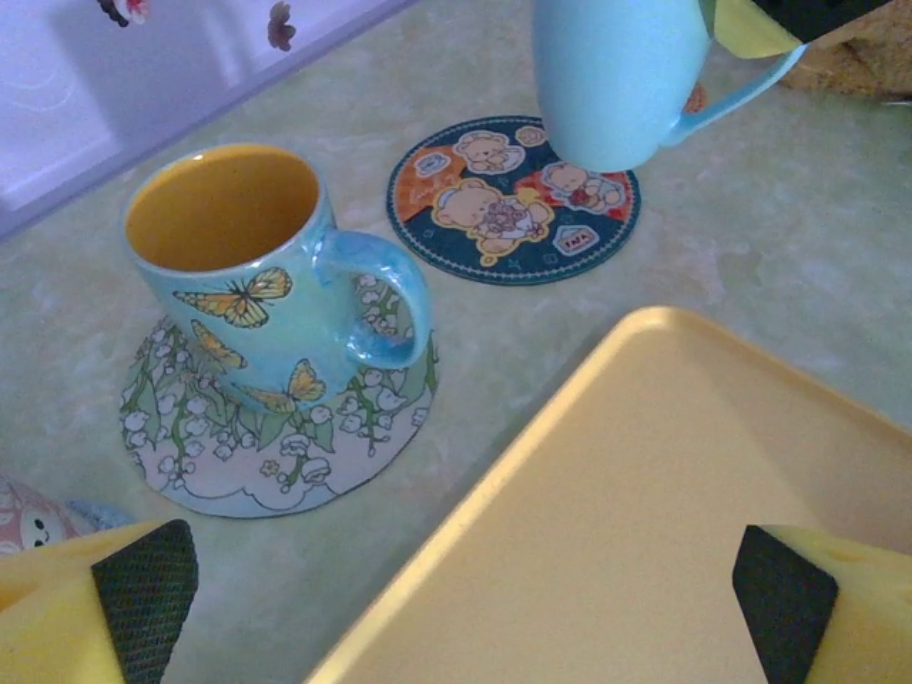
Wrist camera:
If objects were handed over in order from the top of the image to the bottom, which of the butterfly mug at x=235, y=242 or the light blue cup at x=619, y=63 would be handed over first?
(A) the light blue cup (B) the butterfly mug
A
If something struck the light blue cup at x=619, y=63 on its right as seen in the photo, would the light blue cup at x=619, y=63 move toward the edge or the middle of the frame?
(A) the edge (B) the middle
B
Sweeping a sheet leftward across the whole view, which ends up covered first: the butterfly mug at x=235, y=242 or the light blue cup at x=619, y=63?
(A) the butterfly mug (B) the light blue cup
B
Which way should the wrist camera pan, right or left, to bring the butterfly mug at x=235, y=242 to the middle of the image?
(A) right (B) left
B
